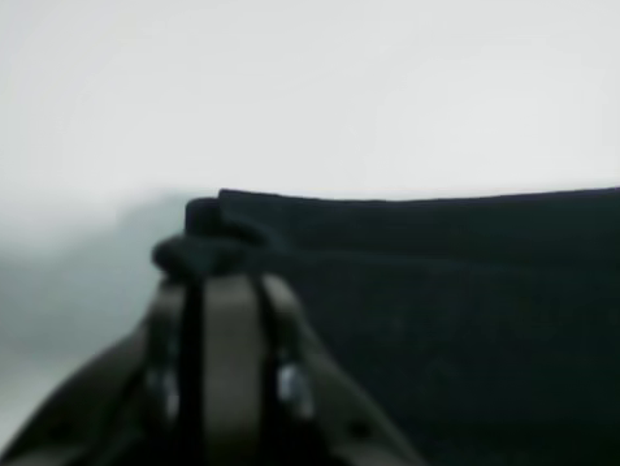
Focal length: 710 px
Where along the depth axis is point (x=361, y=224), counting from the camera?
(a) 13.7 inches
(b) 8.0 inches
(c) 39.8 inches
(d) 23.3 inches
(b) 8.0 inches
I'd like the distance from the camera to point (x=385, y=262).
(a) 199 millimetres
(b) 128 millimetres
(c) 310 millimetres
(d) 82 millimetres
(a) 199 millimetres
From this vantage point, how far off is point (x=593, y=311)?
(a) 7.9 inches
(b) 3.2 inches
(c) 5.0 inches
(a) 7.9 inches
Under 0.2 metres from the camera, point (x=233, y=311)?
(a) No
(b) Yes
(b) Yes
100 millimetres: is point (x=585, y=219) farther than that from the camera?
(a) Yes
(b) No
(a) Yes
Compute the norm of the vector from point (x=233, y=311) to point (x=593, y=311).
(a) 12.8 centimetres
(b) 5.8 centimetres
(a) 12.8 centimetres
